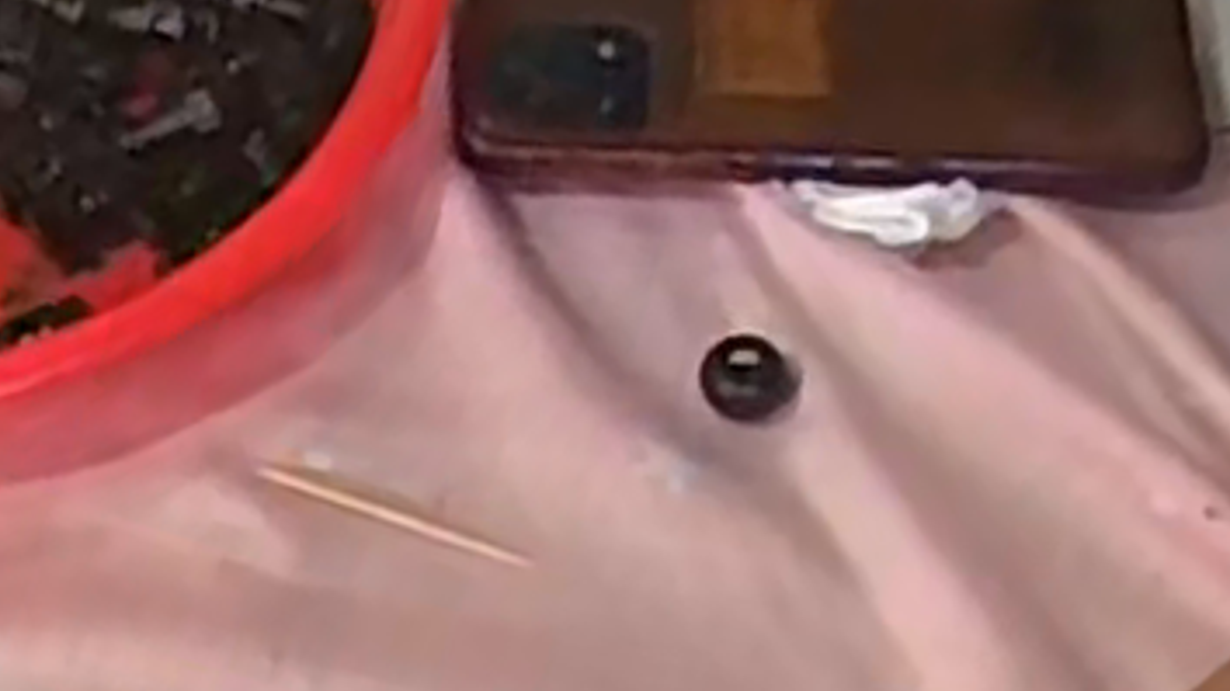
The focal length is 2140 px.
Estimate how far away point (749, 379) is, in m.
0.446
